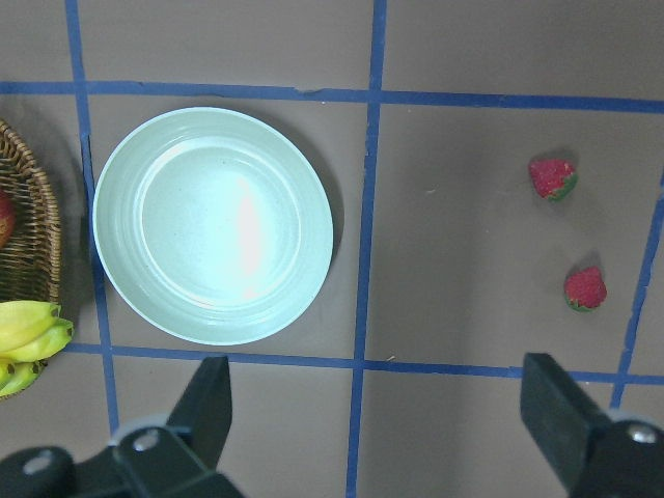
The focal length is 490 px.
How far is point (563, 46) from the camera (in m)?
0.364
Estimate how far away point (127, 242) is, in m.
0.407
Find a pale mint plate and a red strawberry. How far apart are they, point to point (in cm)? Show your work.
Pale mint plate: at (213, 220), depth ≈ 40.8 cm
Red strawberry: at (584, 287), depth ≈ 39.2 cm
Gap in the image plane ≈ 30.9 cm
Depth gap = 40.8 - 39.2 = 1.6 cm
Total distance = √(gap in the image plane² + depth gap²) = √(30.9² + 1.6²) = 30.9 cm
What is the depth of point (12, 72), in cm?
39.1
